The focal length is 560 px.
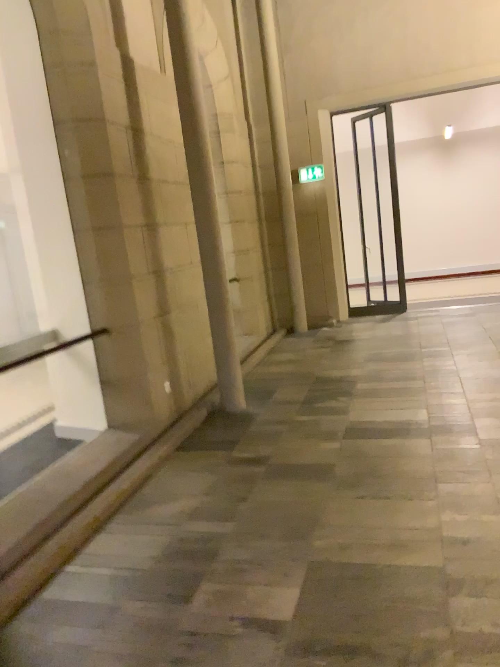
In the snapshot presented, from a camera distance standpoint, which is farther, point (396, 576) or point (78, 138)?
point (78, 138)

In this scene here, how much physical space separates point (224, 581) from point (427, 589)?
2.87 ft

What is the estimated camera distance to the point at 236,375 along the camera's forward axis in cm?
498

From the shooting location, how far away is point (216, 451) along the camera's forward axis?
405cm

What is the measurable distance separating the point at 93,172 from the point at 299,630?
3362 mm

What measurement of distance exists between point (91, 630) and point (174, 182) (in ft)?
11.9

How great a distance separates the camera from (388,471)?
3.38 metres

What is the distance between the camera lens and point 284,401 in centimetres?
494

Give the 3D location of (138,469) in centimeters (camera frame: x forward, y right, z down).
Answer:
(376, -74, 96)

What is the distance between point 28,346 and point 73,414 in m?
0.79

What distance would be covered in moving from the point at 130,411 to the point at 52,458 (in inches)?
27.1

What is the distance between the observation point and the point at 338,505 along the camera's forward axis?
3057 millimetres

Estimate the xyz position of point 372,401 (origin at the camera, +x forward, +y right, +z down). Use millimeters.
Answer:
(4641, 1026, 623)

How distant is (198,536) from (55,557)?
0.72 m

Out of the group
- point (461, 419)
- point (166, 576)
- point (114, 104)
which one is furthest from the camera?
point (114, 104)

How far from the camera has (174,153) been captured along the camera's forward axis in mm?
4828

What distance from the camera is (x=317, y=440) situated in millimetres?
3994

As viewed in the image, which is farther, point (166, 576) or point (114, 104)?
point (114, 104)

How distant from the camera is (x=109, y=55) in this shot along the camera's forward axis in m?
4.34

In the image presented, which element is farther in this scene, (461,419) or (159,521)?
(461,419)

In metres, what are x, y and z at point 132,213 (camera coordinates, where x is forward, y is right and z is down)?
(4.47, -0.93, -0.90)

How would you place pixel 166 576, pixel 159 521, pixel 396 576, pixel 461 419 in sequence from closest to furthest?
pixel 396 576 → pixel 166 576 → pixel 159 521 → pixel 461 419

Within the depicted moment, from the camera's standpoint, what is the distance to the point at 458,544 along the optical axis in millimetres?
2582
